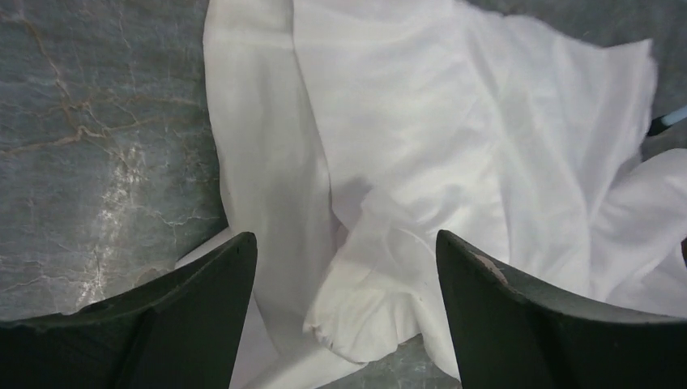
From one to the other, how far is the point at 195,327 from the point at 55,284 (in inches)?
7.23

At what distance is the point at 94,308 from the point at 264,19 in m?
0.223

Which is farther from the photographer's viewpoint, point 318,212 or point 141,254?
point 318,212

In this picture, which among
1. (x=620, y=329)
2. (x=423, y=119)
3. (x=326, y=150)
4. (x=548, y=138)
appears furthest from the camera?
(x=548, y=138)

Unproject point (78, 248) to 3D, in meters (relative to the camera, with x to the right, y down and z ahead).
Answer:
(-0.166, 0.032, 0.212)

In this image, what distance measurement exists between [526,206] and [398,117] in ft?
0.605

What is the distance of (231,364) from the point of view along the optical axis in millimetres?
117

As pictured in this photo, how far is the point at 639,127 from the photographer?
1.465ft

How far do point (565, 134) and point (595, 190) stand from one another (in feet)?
0.286

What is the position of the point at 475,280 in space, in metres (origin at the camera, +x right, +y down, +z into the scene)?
(0.037, 0.025, 0.101)

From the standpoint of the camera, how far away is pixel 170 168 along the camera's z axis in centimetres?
22.9

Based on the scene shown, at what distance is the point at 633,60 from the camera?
43.2cm

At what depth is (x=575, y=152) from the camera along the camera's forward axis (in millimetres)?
398

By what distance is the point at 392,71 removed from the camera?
0.291 m

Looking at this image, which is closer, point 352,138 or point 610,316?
point 610,316

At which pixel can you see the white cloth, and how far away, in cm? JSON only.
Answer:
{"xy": [422, 162], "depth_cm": 31.1}

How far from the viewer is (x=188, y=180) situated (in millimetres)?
235

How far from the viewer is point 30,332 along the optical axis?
0.044 metres
